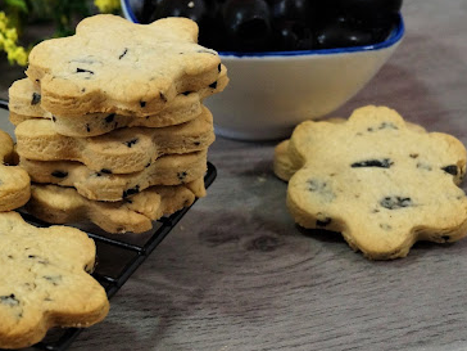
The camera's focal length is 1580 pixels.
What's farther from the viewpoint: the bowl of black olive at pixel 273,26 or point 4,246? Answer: bowl of black olive at pixel 273,26
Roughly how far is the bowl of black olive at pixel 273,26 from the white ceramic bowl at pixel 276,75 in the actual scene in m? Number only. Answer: 0.018
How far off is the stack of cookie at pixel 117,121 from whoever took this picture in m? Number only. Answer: 0.493
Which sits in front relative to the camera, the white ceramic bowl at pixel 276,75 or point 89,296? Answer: point 89,296
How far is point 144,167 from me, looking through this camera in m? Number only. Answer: 0.493
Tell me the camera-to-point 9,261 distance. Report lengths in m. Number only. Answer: 0.473
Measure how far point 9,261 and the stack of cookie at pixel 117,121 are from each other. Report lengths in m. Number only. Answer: 0.057
